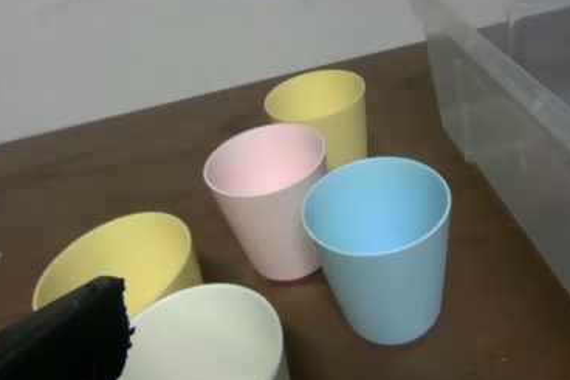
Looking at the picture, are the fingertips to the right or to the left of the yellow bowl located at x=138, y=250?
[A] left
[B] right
B

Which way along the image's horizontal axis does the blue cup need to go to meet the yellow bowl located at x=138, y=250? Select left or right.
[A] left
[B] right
A

